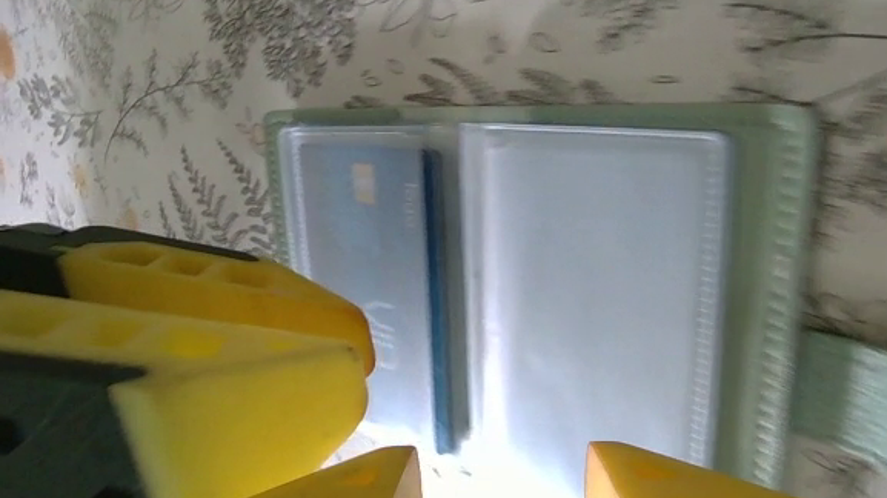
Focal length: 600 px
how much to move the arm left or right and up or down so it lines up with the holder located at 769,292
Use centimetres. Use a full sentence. The planar move that aligns the end effector with the holder located at 769,292 is 5.1 centimeters to the right and 1.5 centimeters up.
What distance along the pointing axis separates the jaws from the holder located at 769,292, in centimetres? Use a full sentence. The fingertips would come level with the holder located at 769,292 after a forward move of 3.0 centimeters.
